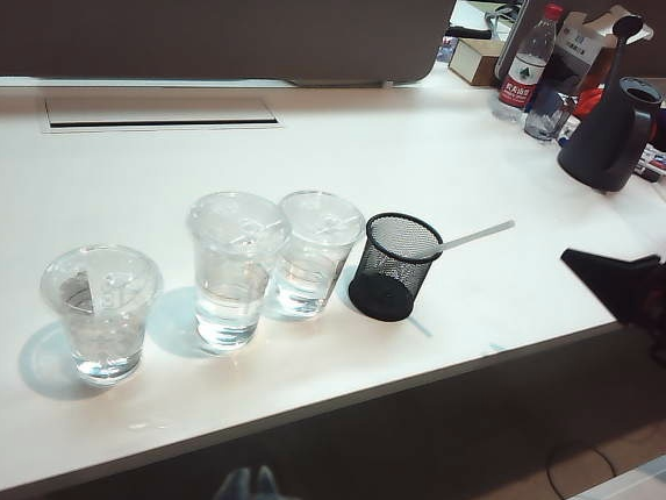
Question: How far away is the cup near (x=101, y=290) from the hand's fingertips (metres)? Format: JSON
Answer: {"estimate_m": 0.400}

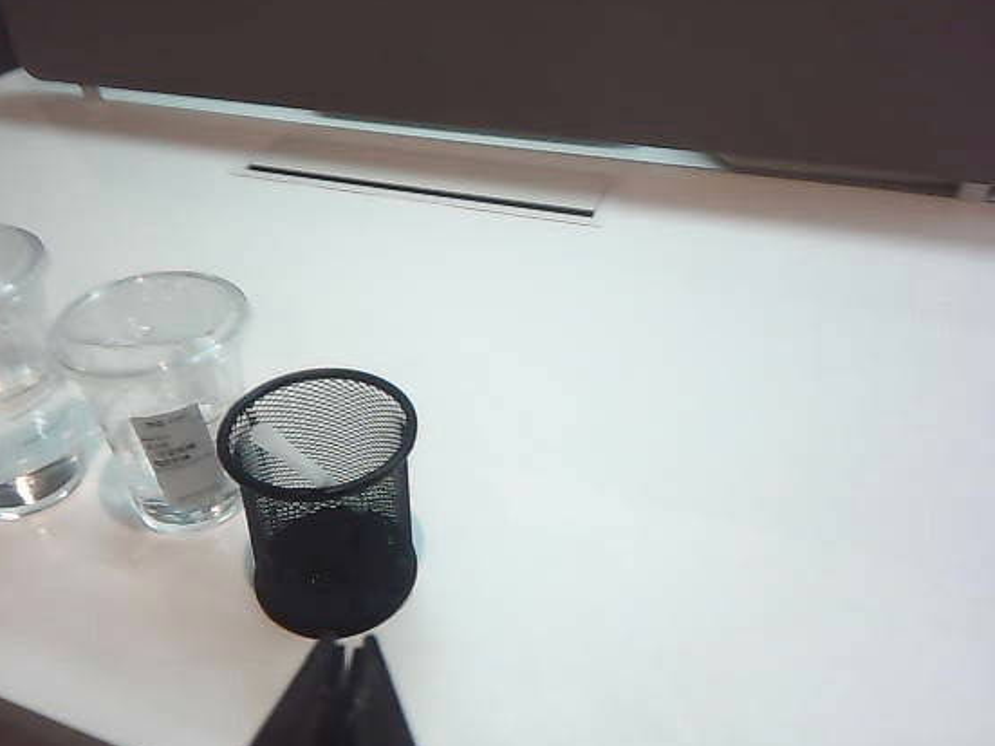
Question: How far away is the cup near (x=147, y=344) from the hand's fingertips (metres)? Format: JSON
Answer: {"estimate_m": 0.319}

